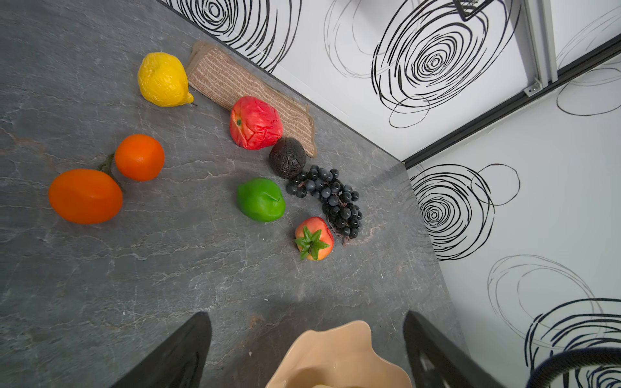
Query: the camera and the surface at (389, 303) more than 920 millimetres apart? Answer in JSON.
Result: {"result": false}
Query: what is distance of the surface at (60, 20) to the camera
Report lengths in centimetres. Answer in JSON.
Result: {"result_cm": 23.8}
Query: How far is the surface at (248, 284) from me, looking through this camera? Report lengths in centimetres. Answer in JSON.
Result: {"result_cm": 26.0}
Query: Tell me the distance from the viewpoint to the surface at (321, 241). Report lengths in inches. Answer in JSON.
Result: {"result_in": 11.8}
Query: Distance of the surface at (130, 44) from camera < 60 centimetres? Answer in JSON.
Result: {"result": true}
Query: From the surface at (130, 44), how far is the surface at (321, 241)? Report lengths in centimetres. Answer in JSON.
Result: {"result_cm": 34.7}
